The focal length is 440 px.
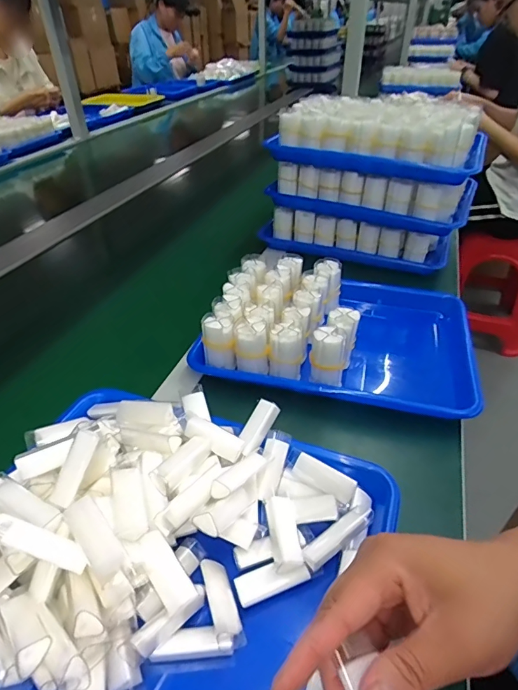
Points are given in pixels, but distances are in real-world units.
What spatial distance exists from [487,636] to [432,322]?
51.2cm

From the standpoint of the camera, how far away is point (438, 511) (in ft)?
1.337

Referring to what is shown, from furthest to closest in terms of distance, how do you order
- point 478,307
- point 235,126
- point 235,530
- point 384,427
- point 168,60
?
1. point 235,126
2. point 168,60
3. point 478,307
4. point 384,427
5. point 235,530

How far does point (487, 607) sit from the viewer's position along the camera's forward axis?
0.652 ft

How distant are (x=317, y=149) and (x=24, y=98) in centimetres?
143.0

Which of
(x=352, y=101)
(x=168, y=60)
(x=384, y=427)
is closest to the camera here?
(x=384, y=427)

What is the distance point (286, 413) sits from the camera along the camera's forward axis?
48.5 cm

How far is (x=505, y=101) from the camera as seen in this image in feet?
5.546

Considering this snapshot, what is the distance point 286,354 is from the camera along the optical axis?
481mm

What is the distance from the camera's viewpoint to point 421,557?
212mm

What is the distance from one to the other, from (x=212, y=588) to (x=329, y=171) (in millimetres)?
590

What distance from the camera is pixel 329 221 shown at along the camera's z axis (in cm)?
72.8

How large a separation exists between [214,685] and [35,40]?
2.048 metres

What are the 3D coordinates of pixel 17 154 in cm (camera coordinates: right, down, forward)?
(-70.9, -56.0, 128.0)

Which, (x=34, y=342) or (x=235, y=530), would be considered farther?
(x=34, y=342)

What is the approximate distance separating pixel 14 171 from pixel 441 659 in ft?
4.875

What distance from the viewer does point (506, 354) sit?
169.4 cm

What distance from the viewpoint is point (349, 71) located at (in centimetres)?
107.9

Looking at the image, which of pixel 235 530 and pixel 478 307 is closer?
pixel 235 530

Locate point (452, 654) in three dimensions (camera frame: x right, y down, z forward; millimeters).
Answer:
(84, 135, 190)

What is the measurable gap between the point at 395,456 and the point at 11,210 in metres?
2.095

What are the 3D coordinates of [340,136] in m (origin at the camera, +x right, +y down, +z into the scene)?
(0.117, -0.300, 0.626)

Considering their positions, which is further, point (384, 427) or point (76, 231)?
point (76, 231)
